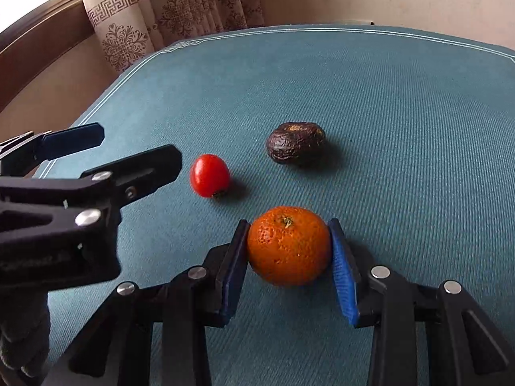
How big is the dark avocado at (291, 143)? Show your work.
True size ≈ 3.7 cm
Edges: (266, 143), (325, 143)
Size in pixels = 325 - 266 = 59 px
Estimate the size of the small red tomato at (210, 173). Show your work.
True size ≈ 2.6 cm
Edges: (190, 183), (227, 166)
Size in pixels = √((227 - 190)² + (183 - 166)²) = 41 px
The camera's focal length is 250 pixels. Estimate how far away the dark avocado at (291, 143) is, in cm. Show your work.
Distance = focal length × true size / size in pixels = 250 × 3.7 / 59 = 15.7 cm
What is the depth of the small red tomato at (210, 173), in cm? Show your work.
Distance = focal length × true size / size in pixels = 250 × 2.6 / 41 = 15.9 cm
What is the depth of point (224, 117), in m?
0.221
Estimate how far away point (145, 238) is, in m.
0.148
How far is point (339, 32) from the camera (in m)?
0.333
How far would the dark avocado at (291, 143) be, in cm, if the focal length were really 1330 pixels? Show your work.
Distance = focal length × true size / size in pixels = 1330 × 3.7 / 59 = 83.4 cm
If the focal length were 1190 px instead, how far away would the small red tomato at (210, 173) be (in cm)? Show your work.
Distance = focal length × true size / size in pixels = 1190 × 2.6 / 41 = 75.5 cm
